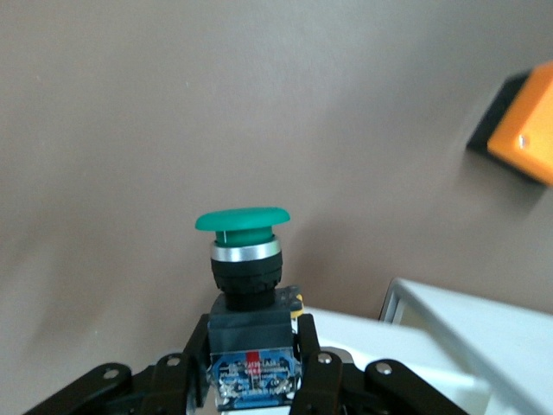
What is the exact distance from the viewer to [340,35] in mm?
289

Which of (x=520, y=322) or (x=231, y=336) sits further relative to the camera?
(x=520, y=322)

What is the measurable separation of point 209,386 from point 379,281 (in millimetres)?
228

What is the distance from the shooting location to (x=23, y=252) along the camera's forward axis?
12.51 inches

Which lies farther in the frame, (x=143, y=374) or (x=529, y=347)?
(x=529, y=347)

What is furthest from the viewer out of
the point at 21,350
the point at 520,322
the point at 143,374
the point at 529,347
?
the point at 21,350

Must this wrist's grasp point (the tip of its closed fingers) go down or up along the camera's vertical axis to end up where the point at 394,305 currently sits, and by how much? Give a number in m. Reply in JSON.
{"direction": "down", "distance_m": 0.031}

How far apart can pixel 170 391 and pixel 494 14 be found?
365 mm

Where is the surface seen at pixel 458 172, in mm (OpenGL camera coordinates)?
(167, 34, -308)

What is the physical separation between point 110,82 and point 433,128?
0.960 feet

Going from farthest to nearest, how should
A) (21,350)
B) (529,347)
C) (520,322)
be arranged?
(21,350) → (520,322) → (529,347)

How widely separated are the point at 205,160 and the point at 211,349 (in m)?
0.206

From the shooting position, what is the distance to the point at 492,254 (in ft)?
1.057

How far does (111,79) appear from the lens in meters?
0.293

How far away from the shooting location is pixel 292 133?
303 millimetres

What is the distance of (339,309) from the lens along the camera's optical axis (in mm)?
331

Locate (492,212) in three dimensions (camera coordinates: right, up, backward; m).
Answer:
(0.203, -0.003, -0.314)

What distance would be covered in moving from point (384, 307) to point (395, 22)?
0.261 m

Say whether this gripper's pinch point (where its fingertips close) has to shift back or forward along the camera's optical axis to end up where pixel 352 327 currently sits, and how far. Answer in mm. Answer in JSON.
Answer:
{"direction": "forward", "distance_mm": 69}

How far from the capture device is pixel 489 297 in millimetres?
329

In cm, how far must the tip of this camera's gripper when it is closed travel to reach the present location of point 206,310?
18.2

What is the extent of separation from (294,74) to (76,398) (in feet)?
0.896

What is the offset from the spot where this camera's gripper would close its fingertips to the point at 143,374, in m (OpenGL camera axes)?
(-0.038, 0.000, 0.045)

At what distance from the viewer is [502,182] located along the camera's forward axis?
30.8 centimetres

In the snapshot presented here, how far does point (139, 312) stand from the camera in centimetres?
32.9

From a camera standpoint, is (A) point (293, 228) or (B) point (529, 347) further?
(A) point (293, 228)

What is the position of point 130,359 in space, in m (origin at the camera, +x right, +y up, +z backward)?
(-0.151, -0.153, -0.338)
